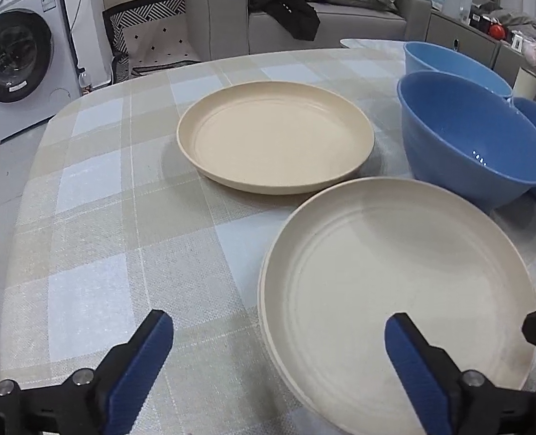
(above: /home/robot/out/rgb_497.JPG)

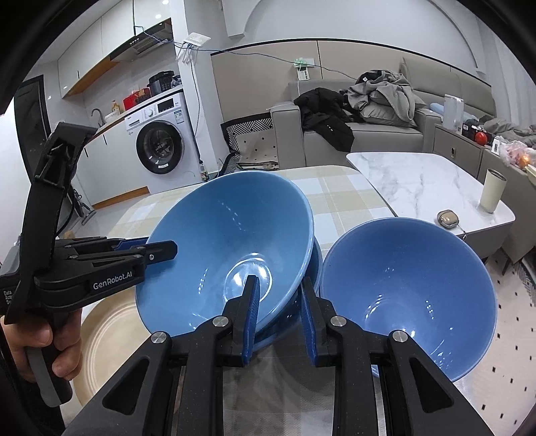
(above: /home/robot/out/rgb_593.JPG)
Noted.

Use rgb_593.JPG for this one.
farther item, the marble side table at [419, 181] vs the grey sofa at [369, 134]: The grey sofa.
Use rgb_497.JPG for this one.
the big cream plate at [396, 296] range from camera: 0.23 metres.
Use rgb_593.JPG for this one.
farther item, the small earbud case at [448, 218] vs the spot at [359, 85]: The spot at [359, 85].
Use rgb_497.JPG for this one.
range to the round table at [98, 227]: 0.28 metres.
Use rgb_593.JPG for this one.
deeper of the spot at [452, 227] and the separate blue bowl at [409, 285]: The spot at [452, 227].
